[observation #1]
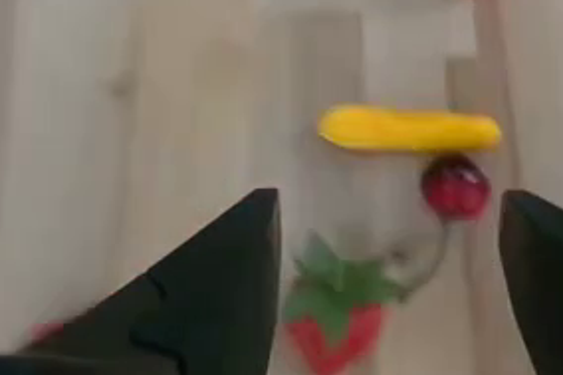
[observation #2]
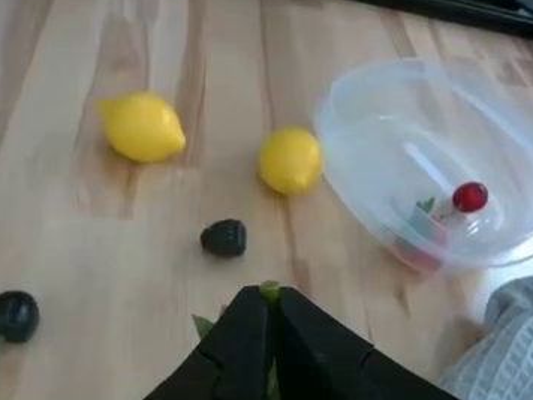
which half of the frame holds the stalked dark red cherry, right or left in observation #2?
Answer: left
